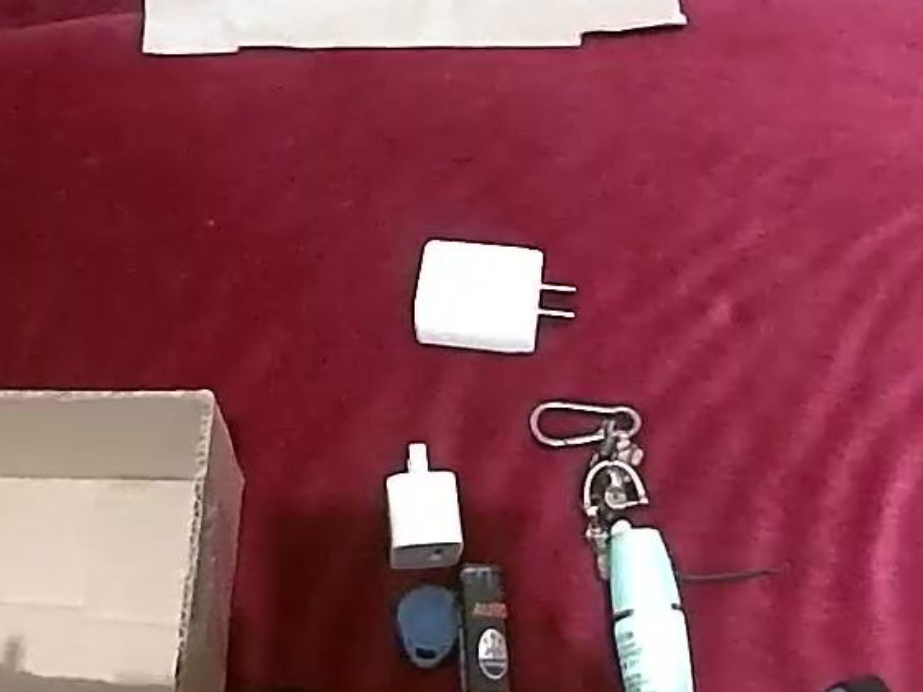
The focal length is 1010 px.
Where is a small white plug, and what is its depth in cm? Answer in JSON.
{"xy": [417, 497], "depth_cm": 38.3}
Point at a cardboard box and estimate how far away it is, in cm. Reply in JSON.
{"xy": [33, 556], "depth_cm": 39.4}
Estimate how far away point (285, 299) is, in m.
0.457
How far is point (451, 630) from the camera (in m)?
0.375
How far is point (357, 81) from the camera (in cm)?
52.6
